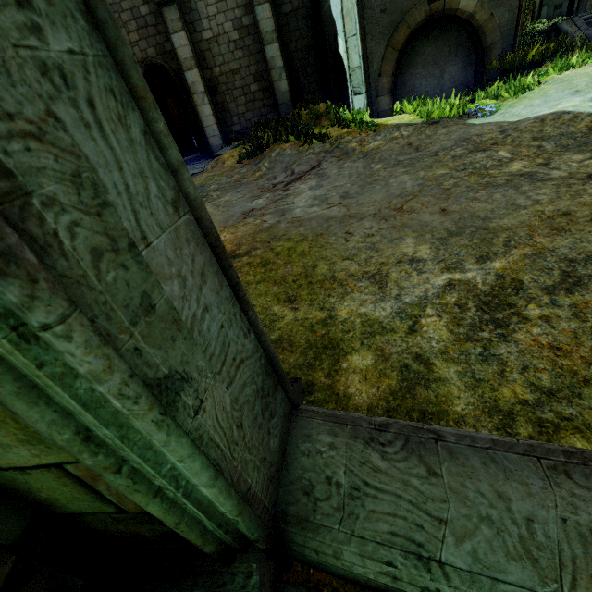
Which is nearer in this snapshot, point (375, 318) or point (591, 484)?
point (591, 484)

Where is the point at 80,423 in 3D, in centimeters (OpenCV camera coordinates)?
(-52, 30, 71)

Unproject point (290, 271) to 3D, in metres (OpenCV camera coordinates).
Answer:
(-0.06, -0.30, 3.66)

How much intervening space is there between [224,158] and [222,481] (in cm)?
1189

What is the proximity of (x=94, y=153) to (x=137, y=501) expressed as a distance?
955 millimetres

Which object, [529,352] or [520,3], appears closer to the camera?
[529,352]

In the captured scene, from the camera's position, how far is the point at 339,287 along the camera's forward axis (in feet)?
10.7

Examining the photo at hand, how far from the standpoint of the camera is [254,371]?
137 centimetres

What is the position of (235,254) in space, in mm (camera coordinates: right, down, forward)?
(-889, -604, 4344)

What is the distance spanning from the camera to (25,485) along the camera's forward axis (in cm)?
103

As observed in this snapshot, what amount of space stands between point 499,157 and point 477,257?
115 inches

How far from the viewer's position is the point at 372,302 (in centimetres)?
295

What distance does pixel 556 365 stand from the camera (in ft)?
6.49

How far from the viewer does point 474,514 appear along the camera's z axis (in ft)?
4.06

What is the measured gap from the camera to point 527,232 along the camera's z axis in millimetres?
3064

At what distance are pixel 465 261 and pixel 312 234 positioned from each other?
2.01 meters

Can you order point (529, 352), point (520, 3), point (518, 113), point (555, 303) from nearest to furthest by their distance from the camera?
point (529, 352)
point (555, 303)
point (518, 113)
point (520, 3)

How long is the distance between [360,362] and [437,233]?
2.05 metres

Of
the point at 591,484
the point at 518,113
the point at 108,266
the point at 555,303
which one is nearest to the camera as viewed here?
the point at 108,266

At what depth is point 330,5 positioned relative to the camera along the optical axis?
9.59 m

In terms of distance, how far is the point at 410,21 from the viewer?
7941 millimetres

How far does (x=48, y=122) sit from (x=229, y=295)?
29.7 inches

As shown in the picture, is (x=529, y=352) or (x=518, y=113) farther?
(x=518, y=113)
